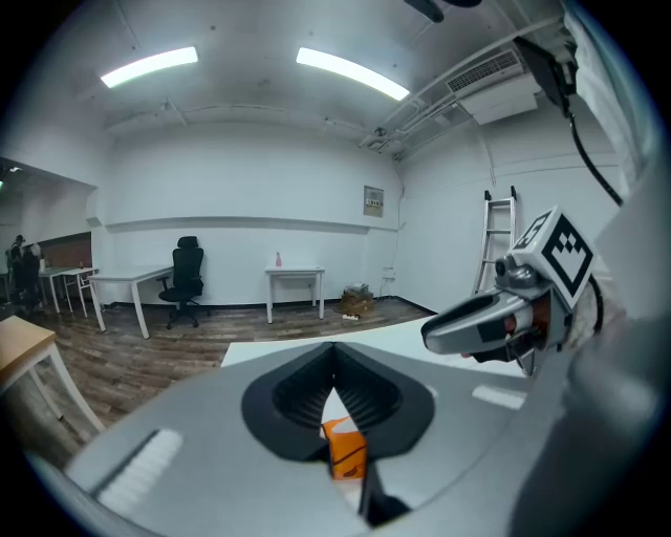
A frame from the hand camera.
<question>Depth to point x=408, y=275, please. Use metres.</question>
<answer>About 2.554 metres</answer>
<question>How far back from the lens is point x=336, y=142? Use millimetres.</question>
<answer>About 2109 millimetres</answer>
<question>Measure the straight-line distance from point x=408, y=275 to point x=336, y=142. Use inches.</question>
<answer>About 98.0 inches</answer>
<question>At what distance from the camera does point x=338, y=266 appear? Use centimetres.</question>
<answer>About 252.1 centimetres</answer>
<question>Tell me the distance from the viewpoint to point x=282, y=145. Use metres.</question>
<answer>About 1.865 metres</answer>
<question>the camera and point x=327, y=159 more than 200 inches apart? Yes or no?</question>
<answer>No</answer>
